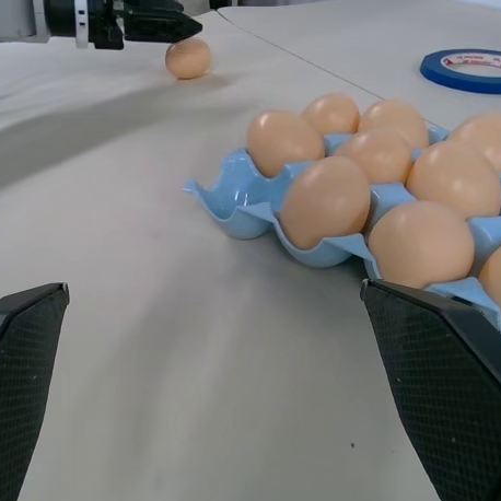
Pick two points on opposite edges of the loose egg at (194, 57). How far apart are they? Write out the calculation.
Real span ≈ 5.0 cm
Edges: (167, 66), (210, 52)
Span in pixels = √((210 − 167)² + (66 − 52)²) = 45 px
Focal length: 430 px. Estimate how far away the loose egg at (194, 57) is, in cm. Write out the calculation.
Depth = focal length × real span / span in pixels = 430 × 5.0 / 45 = 47.8 cm
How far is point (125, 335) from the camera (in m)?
0.205
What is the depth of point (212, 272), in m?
0.234
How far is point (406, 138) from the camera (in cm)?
27.1
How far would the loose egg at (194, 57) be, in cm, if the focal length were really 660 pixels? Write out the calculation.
Depth = focal length × real span / span in pixels = 660 × 5.0 / 45 = 73.3 cm
